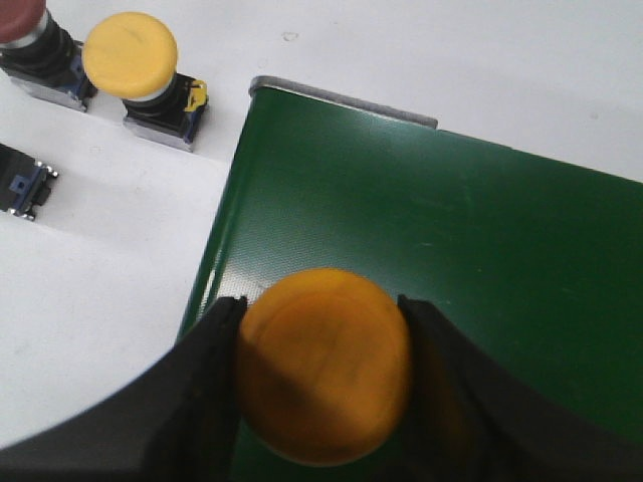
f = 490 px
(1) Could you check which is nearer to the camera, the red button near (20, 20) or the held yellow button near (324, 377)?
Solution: held yellow button
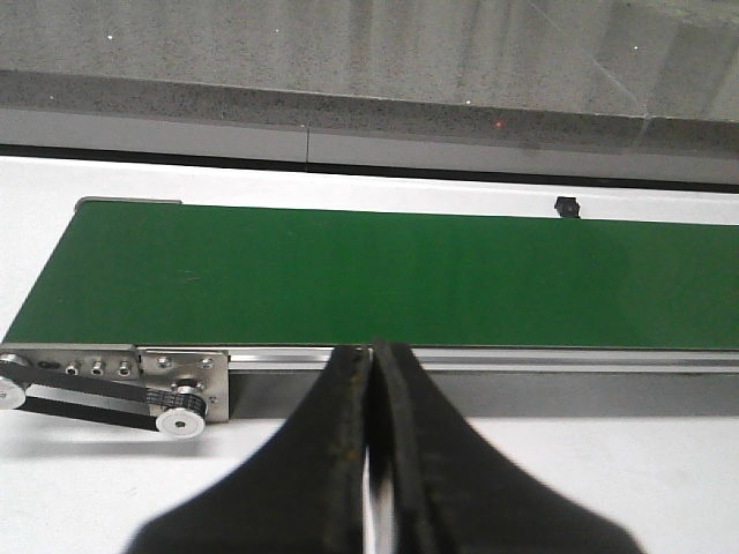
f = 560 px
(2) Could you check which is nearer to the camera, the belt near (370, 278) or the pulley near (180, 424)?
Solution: pulley
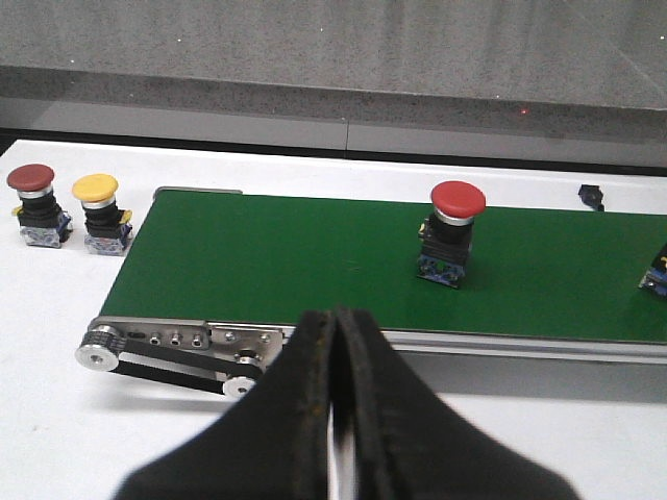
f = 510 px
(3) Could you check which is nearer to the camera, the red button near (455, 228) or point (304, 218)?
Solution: red button near (455, 228)
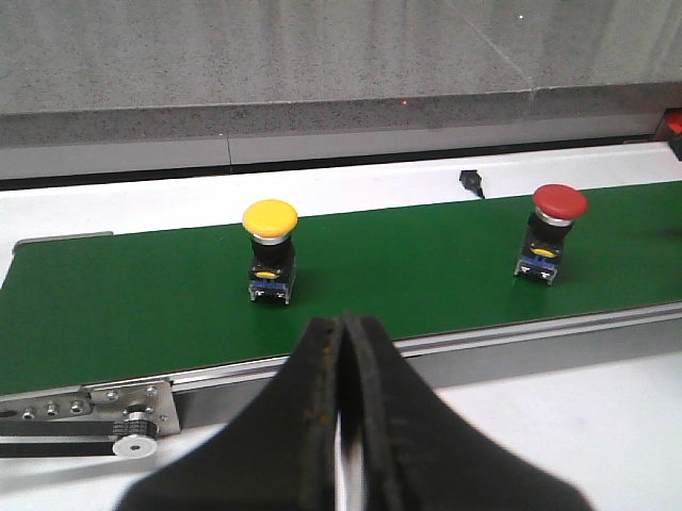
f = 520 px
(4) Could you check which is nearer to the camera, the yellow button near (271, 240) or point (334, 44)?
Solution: yellow button near (271, 240)
